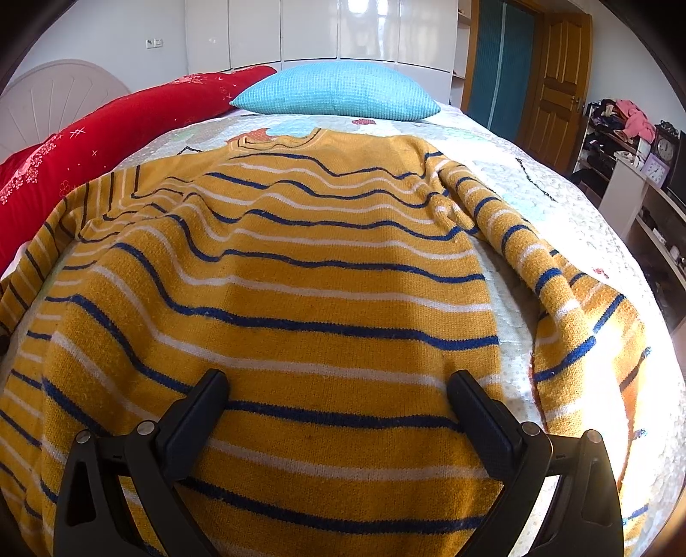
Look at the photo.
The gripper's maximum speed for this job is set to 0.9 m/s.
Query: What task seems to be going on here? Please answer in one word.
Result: Folding
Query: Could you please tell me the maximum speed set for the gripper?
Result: The gripper's maximum speed is set to 0.9 m/s.
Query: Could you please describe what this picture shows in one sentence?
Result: A mustard-yellow sweater with navy and pale stripes lies spread out on a bed with red and light blue bedding, in front of two black gripper fingers.
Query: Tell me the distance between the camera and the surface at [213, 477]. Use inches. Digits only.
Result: 2.8
